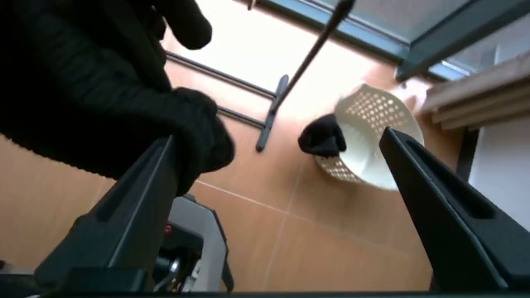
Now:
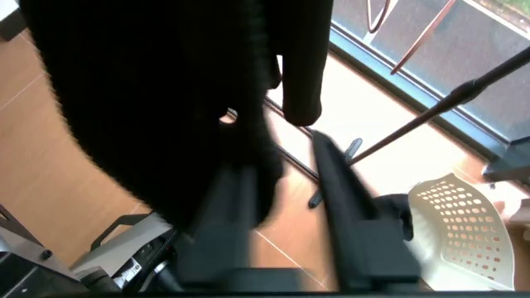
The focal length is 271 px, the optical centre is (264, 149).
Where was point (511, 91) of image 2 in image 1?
out of view
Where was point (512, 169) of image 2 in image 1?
[414, 66]
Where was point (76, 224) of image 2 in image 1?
[33, 243]
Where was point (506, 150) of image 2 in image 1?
[408, 51]
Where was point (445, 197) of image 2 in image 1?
[367, 106]
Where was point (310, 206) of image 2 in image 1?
[259, 150]
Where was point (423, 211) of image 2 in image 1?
[354, 124]
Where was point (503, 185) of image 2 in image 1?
[411, 82]
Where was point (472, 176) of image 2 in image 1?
[388, 81]
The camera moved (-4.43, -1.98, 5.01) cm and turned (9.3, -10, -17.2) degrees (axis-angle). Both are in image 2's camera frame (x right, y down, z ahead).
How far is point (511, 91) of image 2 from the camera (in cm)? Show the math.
Match in image 1: out of view, so can't triangulate
Depth by eye ≈ 103.7 cm
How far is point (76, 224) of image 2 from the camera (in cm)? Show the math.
Match in image 1: (33, 243)
Lens distortion: small
Corrected for the turn = (33, 243) rotated by (-9.3, 10, 17.2) degrees = (75, 217)
Parallax in y = 217 - 224 = -7 px, too small to triangulate
Depth by eye ≈ 110.9 cm
